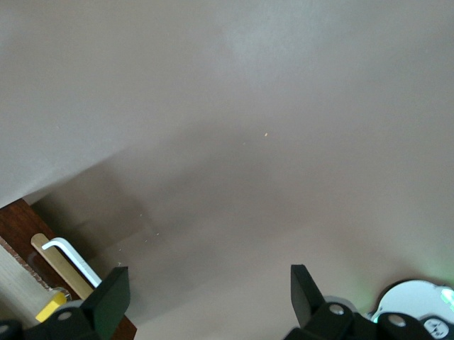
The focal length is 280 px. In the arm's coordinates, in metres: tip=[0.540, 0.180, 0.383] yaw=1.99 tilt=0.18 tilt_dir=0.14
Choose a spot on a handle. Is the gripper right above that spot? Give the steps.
Handle: pixel (72, 256)
Spot straight below the gripper: (231, 144)
Offset right in the image: about -0.257 m
Offset up in the image: about -0.154 m
Image right, in the arm's axes = (cos(yaw), sin(yaw)) = (cos(1.99), sin(1.99)) = (-0.407, 0.913)
Image up, in the arm's axes = (-sin(yaw), cos(yaw)) = (-0.913, -0.407)
Move = offset right * image right + offset up * image up = -0.257 * (-0.407, 0.913) + (-0.154) * (-0.913, -0.407) = (0.245, -0.172) m
Goal = tip + move = (0.540, 0.180) + (0.245, -0.172) = (0.785, 0.008) m
Distance to move = sqrt(0.245^2 + (-0.172)^2) = 0.299 m
Lined up (within 0.02 m)? 0.299 >= 0.02, so no
